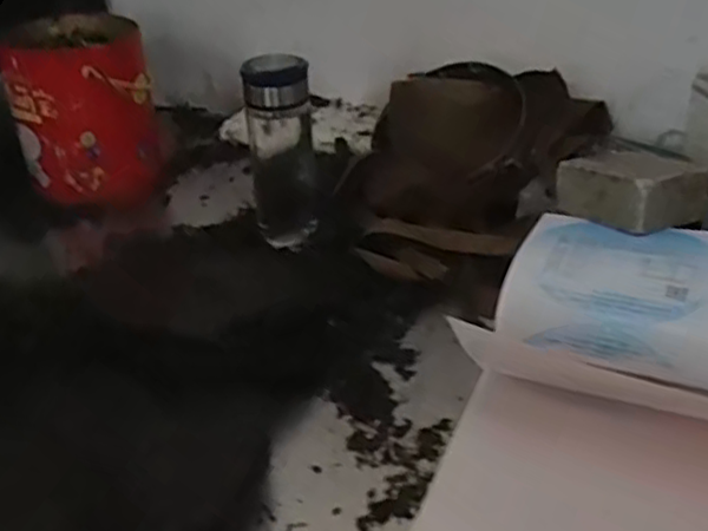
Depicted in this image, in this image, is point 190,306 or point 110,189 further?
point 110,189

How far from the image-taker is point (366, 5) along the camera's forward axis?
39.31 inches

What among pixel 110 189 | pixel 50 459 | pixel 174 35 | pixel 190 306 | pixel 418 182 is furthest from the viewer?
pixel 174 35

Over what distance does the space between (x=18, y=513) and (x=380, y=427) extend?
0.267 meters

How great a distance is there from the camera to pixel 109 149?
2.936 feet

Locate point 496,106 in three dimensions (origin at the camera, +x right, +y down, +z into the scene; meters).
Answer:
(0.148, -0.165, 0.817)

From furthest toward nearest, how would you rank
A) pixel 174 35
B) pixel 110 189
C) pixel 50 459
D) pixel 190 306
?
pixel 174 35 > pixel 110 189 > pixel 190 306 > pixel 50 459

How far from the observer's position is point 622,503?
528 mm

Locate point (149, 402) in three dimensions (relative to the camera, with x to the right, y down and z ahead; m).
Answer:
(-0.149, 0.100, 0.578)

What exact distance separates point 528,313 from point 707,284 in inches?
5.48

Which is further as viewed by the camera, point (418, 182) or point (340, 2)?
point (340, 2)

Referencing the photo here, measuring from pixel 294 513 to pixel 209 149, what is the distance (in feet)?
2.006

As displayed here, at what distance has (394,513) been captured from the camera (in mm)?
541

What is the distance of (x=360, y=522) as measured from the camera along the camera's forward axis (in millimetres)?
537

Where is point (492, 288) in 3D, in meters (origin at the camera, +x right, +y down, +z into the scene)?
(0.127, 0.021, 0.725)

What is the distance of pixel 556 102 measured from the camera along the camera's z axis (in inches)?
33.76

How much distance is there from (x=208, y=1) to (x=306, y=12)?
0.433ft

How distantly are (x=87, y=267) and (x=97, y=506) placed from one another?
36.8cm

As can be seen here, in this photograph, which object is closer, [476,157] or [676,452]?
[676,452]

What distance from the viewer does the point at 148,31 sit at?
43.08 inches

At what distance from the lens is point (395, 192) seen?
0.825 metres

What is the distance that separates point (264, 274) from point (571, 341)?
0.938ft

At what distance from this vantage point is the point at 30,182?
945 mm
